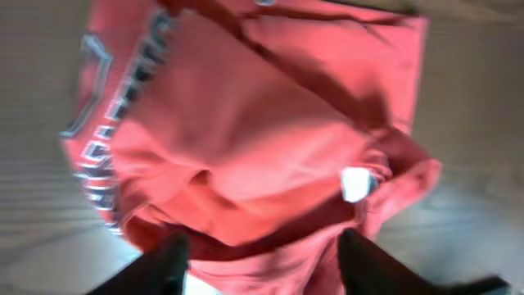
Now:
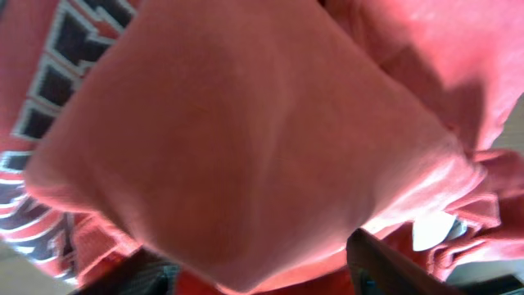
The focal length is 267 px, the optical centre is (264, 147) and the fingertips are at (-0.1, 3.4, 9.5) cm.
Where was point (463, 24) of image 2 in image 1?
[352, 59]
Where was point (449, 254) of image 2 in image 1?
[370, 200]
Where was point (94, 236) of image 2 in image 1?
[132, 196]
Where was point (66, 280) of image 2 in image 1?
[112, 229]
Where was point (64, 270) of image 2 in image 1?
[113, 221]
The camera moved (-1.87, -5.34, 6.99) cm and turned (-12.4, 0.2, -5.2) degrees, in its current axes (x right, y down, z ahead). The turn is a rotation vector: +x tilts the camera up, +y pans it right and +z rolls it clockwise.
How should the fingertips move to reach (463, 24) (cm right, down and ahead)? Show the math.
Match in image 1: (352, 59)
Lens distortion: small
Without the rotation = (352, 59) rotated by (12.4, -0.2, 5.2) degrees = (371, -1)
Parallax in x = 371 - 463 = -92 px
Pixels from centre = 371 - 264 = 107 px
Depth = (focal length × move right - pixels from centre × move ahead) / parallax = (267 × (-1.87) - 107 × 6.99) / (-92) = (-499.29 - 747.93) / (-92) = -1247.22 / (-92) = 13.6 cm
Right of the camera ≈ 10.3 cm
Down from the camera ≈ -6.4 cm
Offset = (right, down, depth) - fingertips = (10.3, -6.4, 13.6) - (-0.1, 3.4, 9.5) = (10.4, -9.8, 4.1) cm
Between the fingers? no
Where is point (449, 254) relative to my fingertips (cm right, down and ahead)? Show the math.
Match in image 1: (370, 200)
Lens distortion: small
Without the rotation = (370, 200) rotated by (12.4, -0.2, 5.2) degrees = (364, 151)
Parallax in y = 151 - 254 = -103 px
Pixels from centre = 151 - 147 = 4 px
Depth = (focal length × move down - pixels from centre × move ahead) / parallax = (267 × (-5.34) - 4 × 6.99) / (-103) = (-1425.78 - 27.96) / (-103) = -1453.74 / (-103) = 14.1 cm
Right of the camera ≈ 9.9 cm
Down from the camera ≈ 5.7 cm
Offset = (right, down, depth) - fingertips = (9.9, 5.7, 14.1) - (-0.1, 3.4, 9.5) = (10.0, 2.3, 4.6) cm
Between the fingers? no
